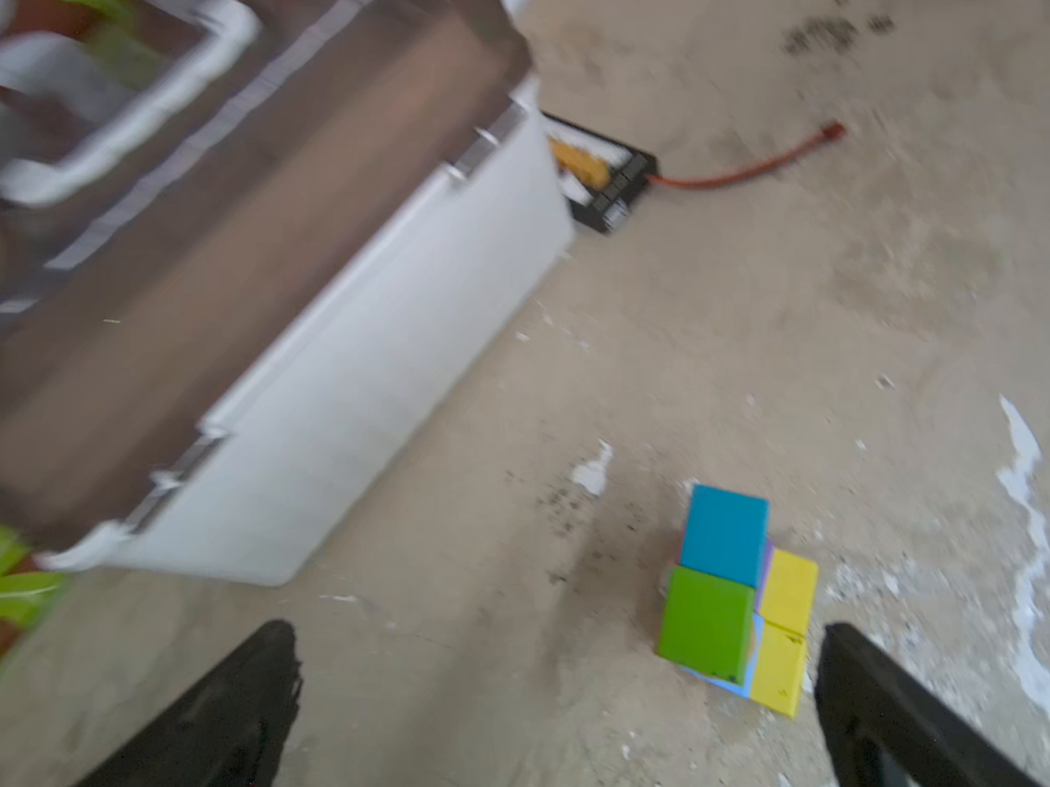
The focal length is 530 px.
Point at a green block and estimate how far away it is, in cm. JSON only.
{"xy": [709, 606], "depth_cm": 19.2}
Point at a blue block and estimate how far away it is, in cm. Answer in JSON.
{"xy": [730, 517], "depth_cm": 20.0}
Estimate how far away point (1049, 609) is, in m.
0.231
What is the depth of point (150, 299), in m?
0.212
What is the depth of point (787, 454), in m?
0.293
